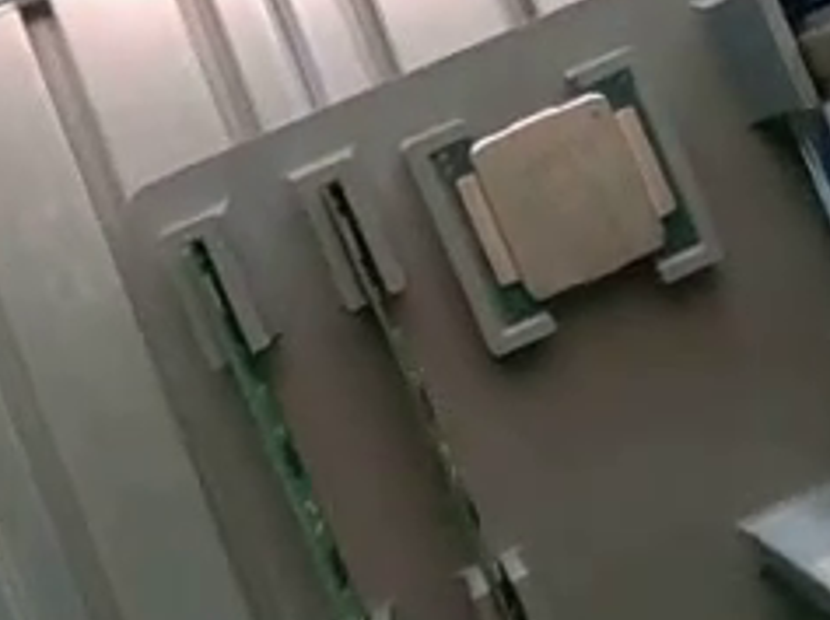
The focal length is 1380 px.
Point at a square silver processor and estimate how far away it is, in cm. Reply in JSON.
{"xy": [565, 201], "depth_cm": 34.5}
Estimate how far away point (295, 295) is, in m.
0.356
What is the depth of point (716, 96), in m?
0.361
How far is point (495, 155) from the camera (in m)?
0.345
